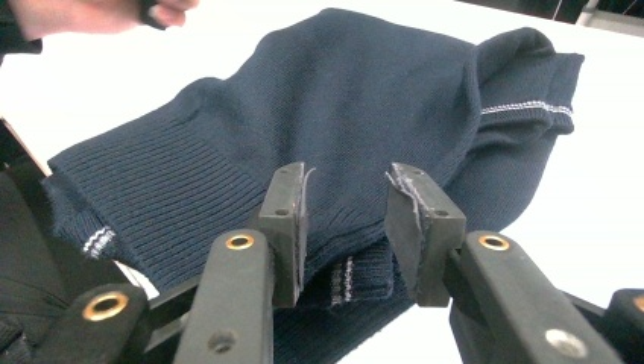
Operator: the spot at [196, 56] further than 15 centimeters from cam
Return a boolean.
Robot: True
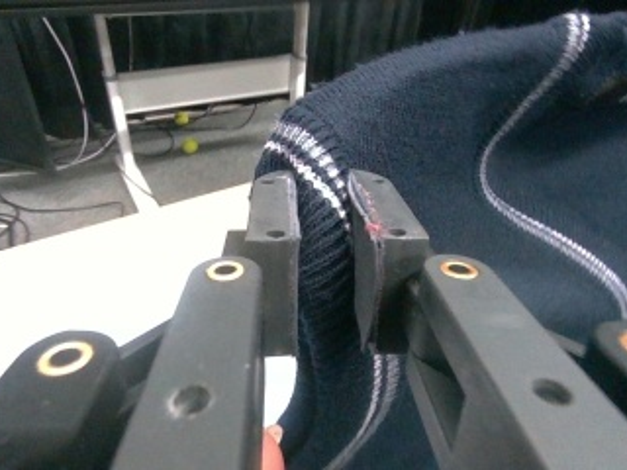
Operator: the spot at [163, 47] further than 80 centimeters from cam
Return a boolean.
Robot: True
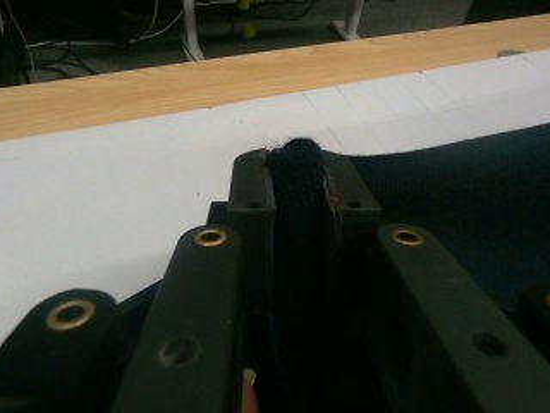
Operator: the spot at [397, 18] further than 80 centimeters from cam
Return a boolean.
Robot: True
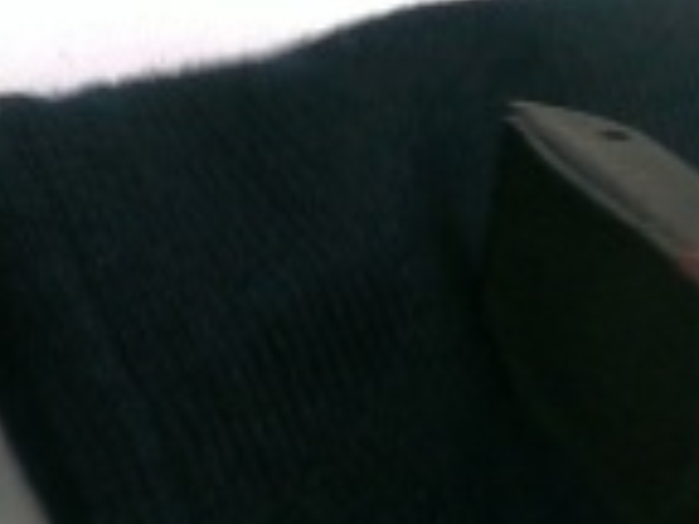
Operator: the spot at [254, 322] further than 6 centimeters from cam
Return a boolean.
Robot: True
